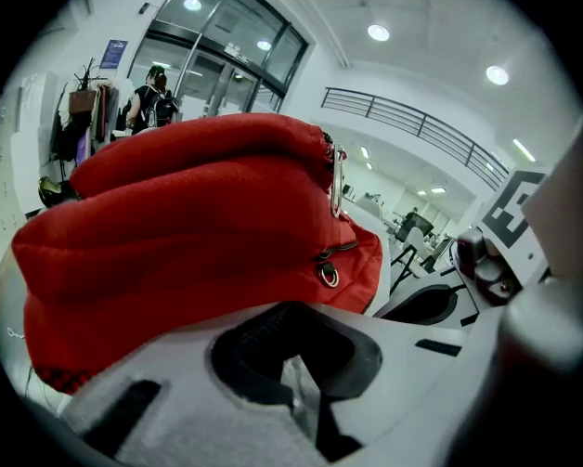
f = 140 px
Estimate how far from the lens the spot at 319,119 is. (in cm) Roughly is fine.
361 centimeters
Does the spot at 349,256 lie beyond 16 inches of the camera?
No
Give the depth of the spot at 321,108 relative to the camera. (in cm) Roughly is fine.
351 centimeters
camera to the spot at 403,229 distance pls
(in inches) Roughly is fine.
84 inches
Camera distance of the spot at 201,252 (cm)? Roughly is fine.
7 centimeters
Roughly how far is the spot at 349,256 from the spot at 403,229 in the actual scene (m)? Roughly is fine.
2.71 meters
